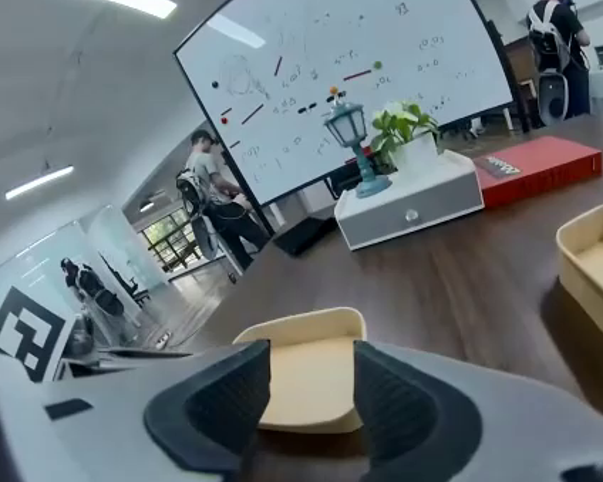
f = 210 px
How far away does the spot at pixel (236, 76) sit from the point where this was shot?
About 75.5 cm from the camera.
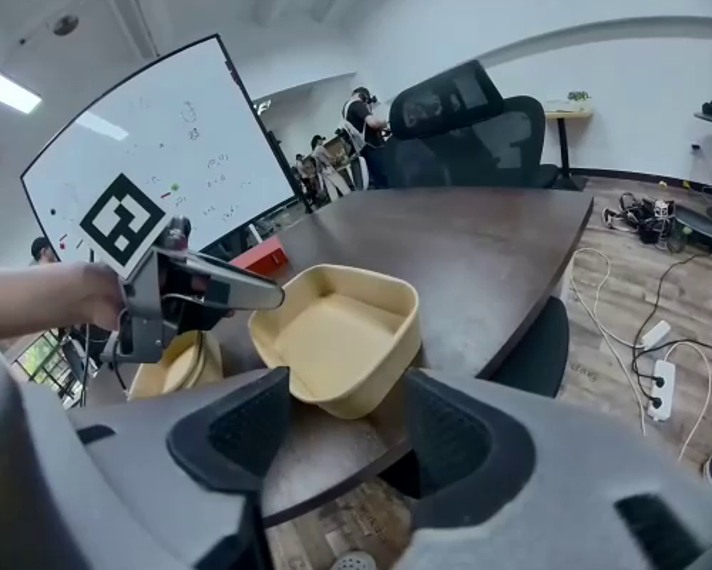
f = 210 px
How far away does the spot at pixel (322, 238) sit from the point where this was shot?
About 49.3 cm from the camera.
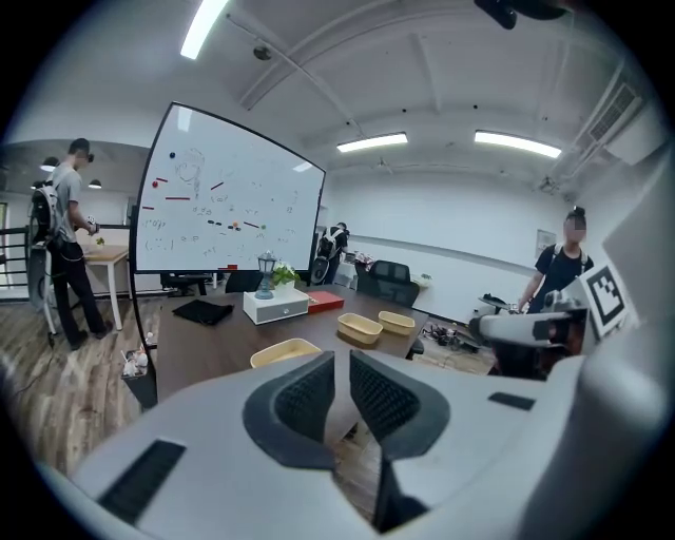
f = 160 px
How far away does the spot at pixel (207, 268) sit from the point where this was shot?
About 75.4 cm from the camera.
